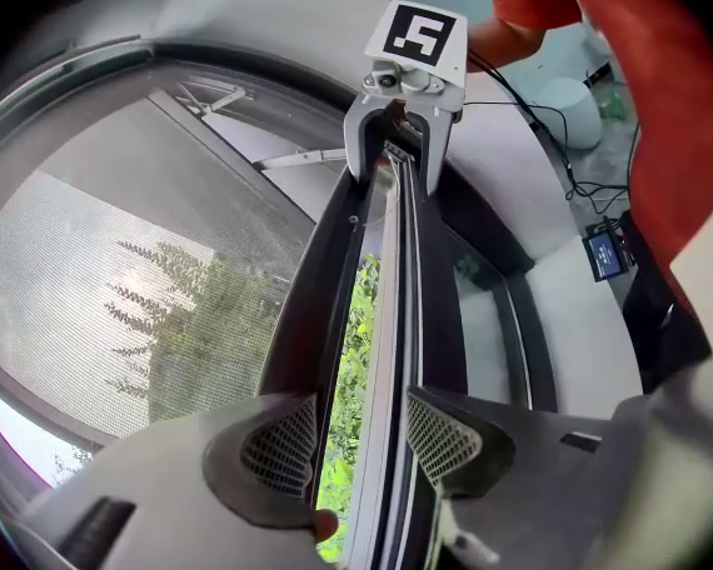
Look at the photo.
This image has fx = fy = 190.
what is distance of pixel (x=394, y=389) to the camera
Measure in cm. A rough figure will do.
approx. 14 cm

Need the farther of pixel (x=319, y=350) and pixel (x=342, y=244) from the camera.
pixel (x=342, y=244)

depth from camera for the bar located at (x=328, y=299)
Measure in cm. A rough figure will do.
approx. 11 cm

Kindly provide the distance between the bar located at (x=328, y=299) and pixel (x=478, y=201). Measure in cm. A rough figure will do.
approx. 59 cm

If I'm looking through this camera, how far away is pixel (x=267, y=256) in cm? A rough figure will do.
approx. 48 cm

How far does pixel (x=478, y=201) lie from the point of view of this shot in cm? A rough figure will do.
approx. 48 cm

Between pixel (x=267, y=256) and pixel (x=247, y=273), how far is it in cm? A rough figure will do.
approx. 8 cm

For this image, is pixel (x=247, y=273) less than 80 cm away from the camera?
yes

